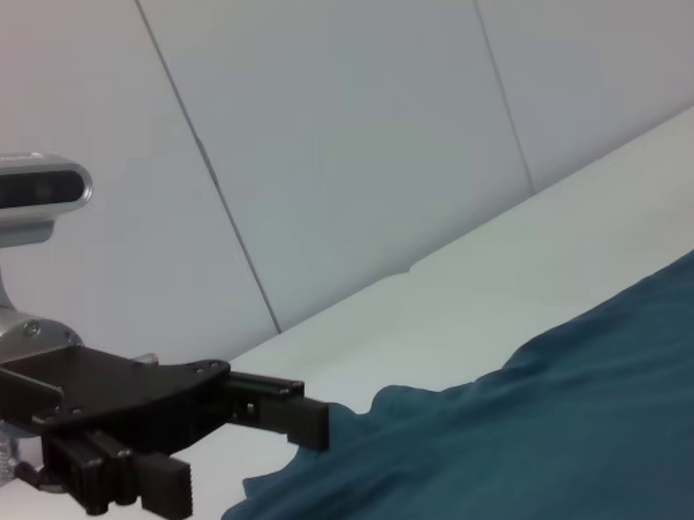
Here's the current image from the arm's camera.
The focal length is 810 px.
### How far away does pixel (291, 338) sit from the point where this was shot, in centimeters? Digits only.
88.0

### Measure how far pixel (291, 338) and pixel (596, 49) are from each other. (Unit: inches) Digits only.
21.8

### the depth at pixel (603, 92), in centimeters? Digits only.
107.8

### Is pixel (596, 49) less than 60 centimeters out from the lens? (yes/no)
No

